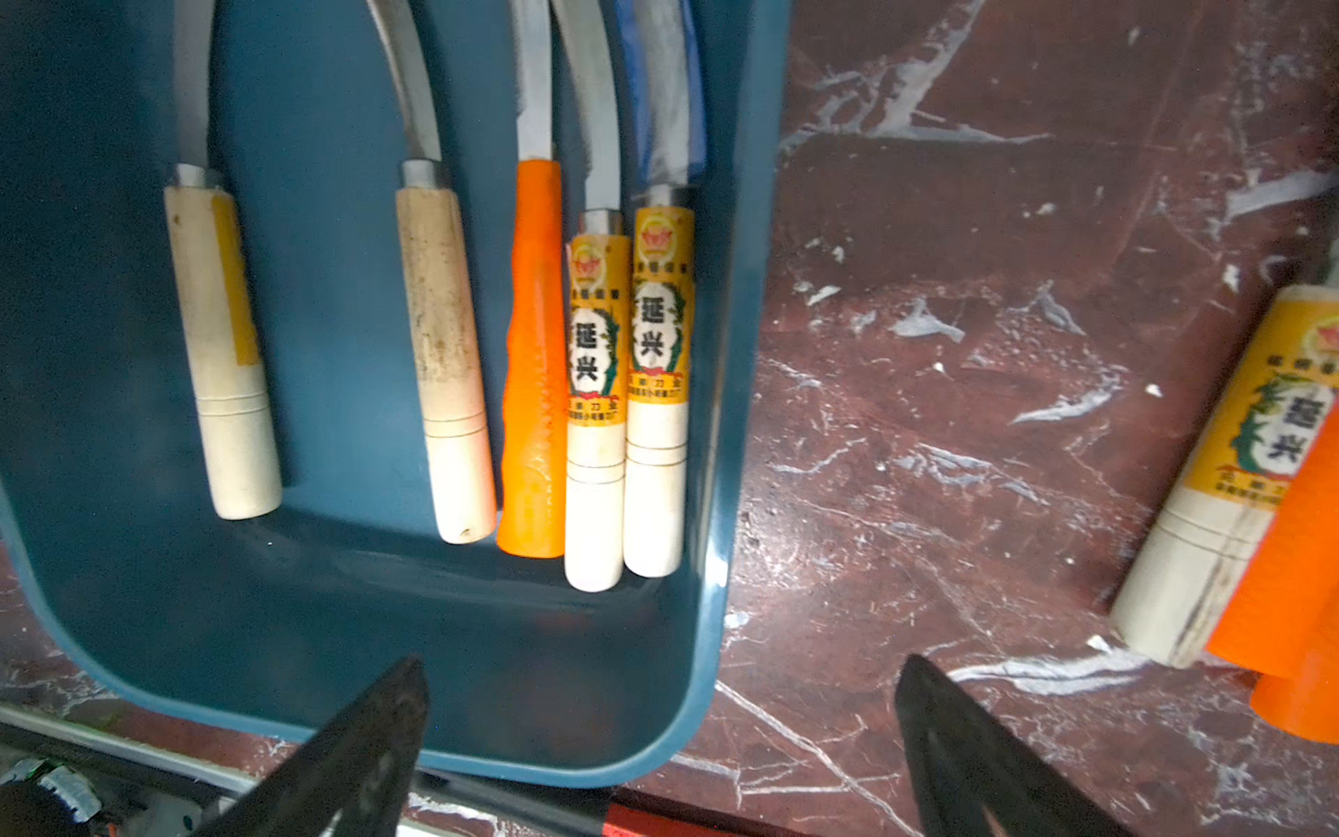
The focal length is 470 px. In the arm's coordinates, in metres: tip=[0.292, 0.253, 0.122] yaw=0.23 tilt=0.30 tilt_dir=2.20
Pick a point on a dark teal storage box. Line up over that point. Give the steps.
Dark teal storage box: pixel (239, 626)
Going straight down, the gripper lands at: (689, 507)
Offset right in the image: about -0.188 m
Offset up in the image: about -0.054 m
Image right, in the arm's axes = (cos(yaw), sin(yaw)) = (cos(0.23), sin(0.23)) = (0.974, 0.228)
Image up, in the arm's axes = (-sin(yaw), cos(yaw)) = (-0.228, 0.974)
Move = offset right * image right + offset up * image up = -0.188 * (0.974, 0.228) + (-0.054) * (-0.228, 0.974) = (-0.171, -0.095) m
New position = tip + move = (0.292, 0.253) + (-0.171, -0.095) = (0.121, 0.158) m
Length of the move = sqrt((-0.171)^2 + (-0.095)^2) = 0.196 m
Lined up before moving (within 0.02 m)? 0.196 >= 0.02, so no
